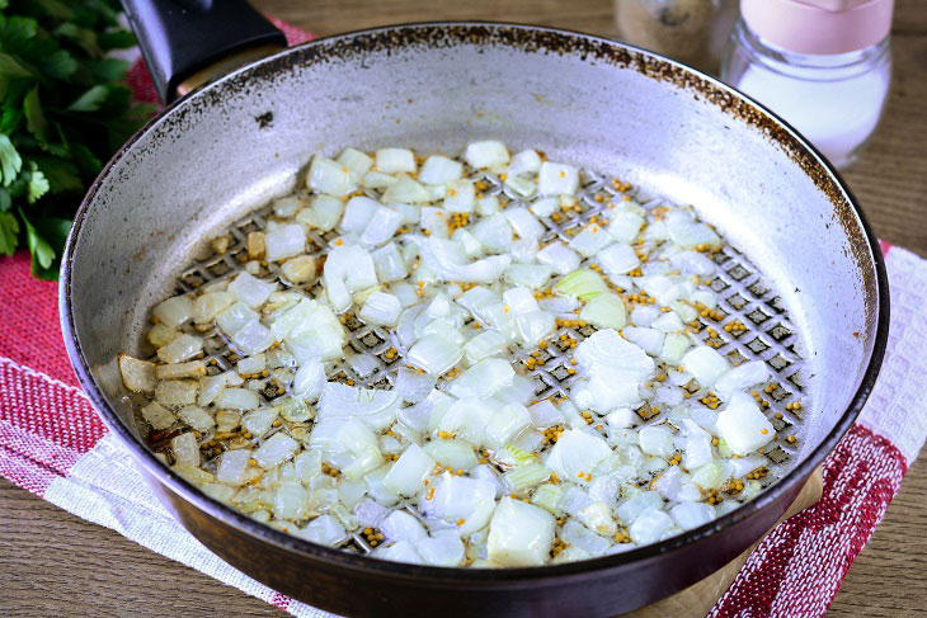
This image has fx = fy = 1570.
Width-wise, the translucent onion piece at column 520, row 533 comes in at 19 mm.
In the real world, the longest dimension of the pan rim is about 228 mm.
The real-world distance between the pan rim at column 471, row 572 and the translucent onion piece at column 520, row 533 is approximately 60 mm.
